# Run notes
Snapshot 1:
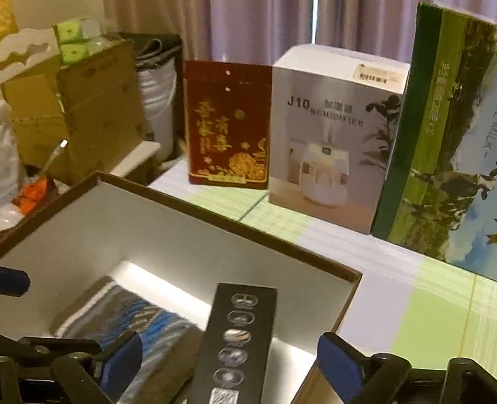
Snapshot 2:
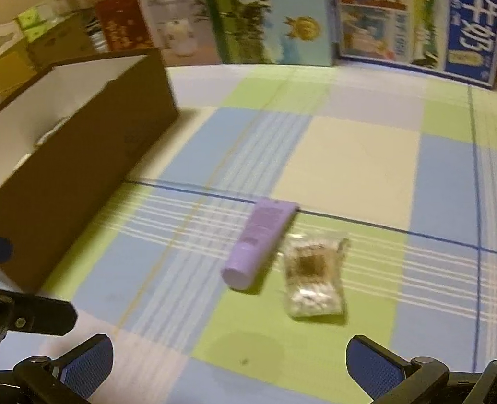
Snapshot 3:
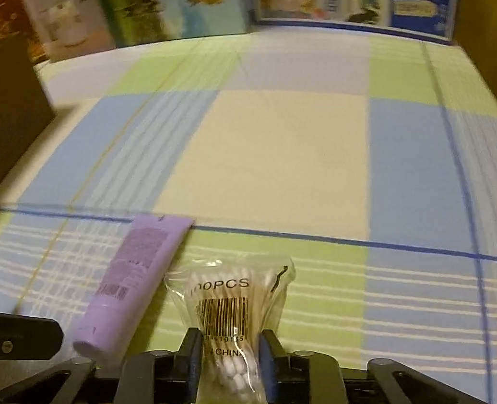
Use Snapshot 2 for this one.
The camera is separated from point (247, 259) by 29.6 centimetres.
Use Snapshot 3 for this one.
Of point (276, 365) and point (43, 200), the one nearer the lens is point (276, 365).
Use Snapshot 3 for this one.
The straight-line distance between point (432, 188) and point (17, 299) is 31.0 centimetres.
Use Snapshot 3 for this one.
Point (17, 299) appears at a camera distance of 20.8 centimetres.
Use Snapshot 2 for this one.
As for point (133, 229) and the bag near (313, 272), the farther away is point (133, 229).
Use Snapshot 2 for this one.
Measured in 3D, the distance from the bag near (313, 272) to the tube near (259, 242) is 5.8 centimetres.
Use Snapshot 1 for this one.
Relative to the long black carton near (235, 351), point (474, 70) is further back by 4.0 centimetres.
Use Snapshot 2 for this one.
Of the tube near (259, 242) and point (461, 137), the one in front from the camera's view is the tube near (259, 242).
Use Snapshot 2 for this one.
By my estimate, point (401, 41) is 51.6 centimetres from the camera.
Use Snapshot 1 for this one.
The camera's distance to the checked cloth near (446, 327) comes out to 30.6 centimetres.
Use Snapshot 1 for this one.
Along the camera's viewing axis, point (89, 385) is 6.8 centimetres out.
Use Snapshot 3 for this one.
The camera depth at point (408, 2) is 38.7 centimetres.
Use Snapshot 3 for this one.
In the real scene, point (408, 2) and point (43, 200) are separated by 48.3 centimetres, point to point.
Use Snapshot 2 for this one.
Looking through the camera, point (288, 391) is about 23.3 centimetres away.
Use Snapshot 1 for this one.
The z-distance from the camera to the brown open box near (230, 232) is 25.6 centimetres.
